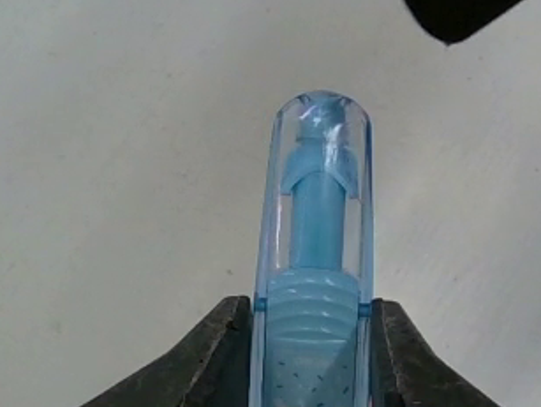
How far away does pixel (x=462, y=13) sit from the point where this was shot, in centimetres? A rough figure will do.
About 10 centimetres
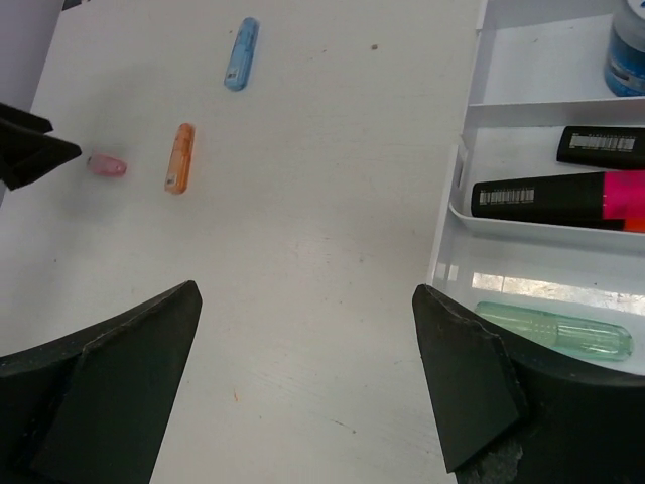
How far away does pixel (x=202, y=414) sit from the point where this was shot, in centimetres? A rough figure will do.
About 38 centimetres
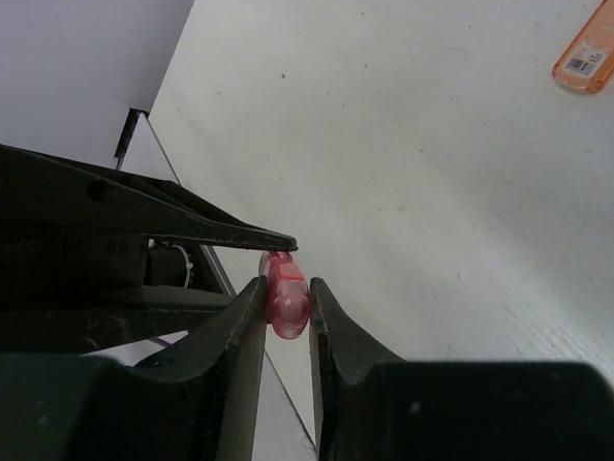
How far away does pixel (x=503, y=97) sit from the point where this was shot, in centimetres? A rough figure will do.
About 26 centimetres
